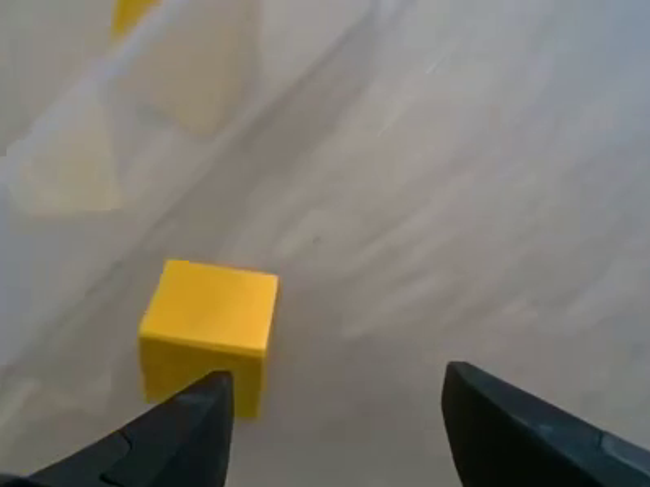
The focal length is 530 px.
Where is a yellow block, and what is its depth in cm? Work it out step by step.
Position in the image: (210, 331)
Endpoints: (139, 328), (267, 347)
Apparent size = √((267 - 139)² + (347 - 328)²) = 129 px
True size ≈ 2.9 cm
Depth = focal length × true size / apparent size = 530 × 2.9 / 129 = 11.9 cm
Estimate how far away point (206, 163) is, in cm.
14.6
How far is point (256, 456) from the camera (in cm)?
14.5
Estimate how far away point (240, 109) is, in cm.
14.6
